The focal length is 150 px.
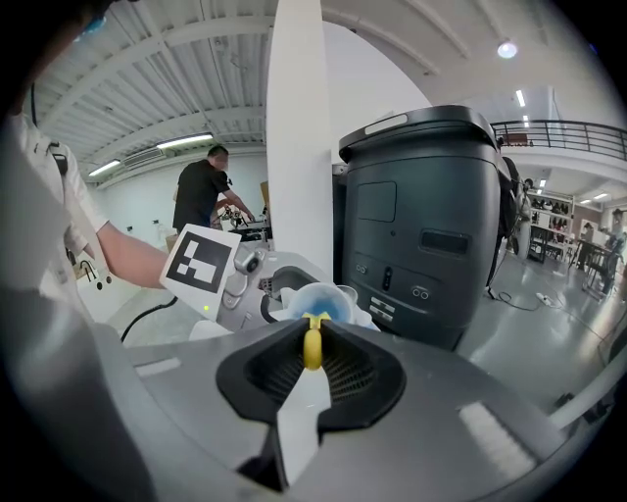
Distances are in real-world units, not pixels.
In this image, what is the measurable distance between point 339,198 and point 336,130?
3.576ft

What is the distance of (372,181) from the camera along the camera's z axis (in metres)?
0.443

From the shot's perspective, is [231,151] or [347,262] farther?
[231,151]

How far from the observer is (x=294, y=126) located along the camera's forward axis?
444mm

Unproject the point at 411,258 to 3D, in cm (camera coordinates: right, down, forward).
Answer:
(27.4, 3.9, 37.8)

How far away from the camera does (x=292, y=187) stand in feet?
1.655

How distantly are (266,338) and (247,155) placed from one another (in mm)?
4114

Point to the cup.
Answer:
[318, 302]

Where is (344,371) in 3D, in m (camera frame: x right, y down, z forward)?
(0.018, 0.079, 0.075)

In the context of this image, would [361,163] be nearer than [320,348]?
No

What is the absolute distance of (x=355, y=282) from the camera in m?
0.598

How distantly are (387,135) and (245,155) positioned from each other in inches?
151.93

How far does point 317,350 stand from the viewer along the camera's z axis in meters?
0.093

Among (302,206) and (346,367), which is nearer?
(346,367)

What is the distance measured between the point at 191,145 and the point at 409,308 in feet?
15.533

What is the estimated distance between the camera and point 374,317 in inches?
20.61

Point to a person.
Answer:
(205, 197)

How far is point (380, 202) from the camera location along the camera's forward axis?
434mm

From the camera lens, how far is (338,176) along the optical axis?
2.717 feet
